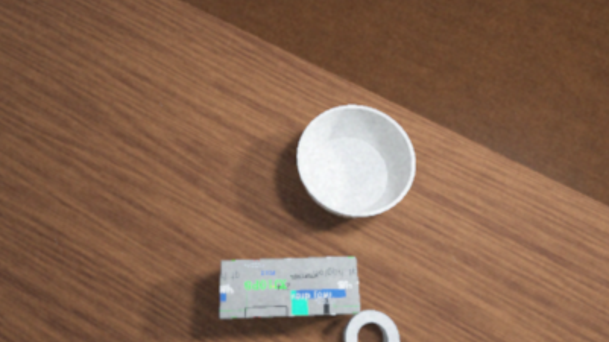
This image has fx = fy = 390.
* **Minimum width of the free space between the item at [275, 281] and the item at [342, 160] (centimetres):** 4.2
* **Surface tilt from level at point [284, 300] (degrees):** 0
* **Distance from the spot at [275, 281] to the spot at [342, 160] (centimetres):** 17.2
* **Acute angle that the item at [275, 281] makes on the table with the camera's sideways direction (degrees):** 3
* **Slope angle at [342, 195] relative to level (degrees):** 0
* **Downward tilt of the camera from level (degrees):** 70
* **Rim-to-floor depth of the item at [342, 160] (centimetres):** 5.0
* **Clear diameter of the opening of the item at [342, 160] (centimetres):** 12.0
